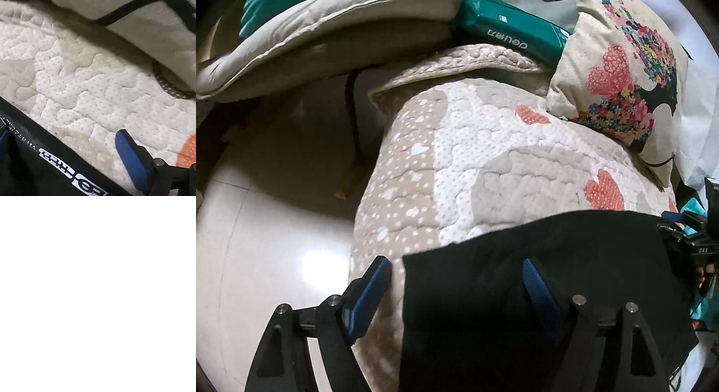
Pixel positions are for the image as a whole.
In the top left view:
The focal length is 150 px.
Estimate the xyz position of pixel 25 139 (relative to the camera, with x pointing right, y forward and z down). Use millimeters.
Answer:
(-52, 99, 32)

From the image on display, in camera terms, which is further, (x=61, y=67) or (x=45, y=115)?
(x=61, y=67)

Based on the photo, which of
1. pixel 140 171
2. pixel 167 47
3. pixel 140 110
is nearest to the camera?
pixel 140 171

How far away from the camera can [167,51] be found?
120 mm

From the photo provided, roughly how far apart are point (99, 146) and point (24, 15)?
0.180m

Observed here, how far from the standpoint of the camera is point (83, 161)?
0.101 m

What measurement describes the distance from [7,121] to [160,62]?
0.148 metres

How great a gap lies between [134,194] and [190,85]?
0.390 feet

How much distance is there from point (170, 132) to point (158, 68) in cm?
6.9

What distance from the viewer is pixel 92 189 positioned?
9.4cm

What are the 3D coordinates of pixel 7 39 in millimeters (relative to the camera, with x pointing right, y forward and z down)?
(-108, 149, -72)

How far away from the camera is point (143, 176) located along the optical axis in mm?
78

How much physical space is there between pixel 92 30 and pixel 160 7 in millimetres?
84

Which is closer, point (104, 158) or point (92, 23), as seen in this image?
point (104, 158)

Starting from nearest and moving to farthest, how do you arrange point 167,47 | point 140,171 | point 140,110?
point 140,171, point 167,47, point 140,110

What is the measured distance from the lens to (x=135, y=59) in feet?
0.515

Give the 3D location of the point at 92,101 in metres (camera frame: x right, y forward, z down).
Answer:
(-0.005, 0.138, 0.003)

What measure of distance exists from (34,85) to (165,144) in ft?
0.464

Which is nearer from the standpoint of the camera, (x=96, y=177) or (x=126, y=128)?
(x=96, y=177)

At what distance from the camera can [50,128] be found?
0.121 metres

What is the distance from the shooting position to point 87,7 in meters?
0.121

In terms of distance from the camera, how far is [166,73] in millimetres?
154

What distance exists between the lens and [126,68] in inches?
6.06
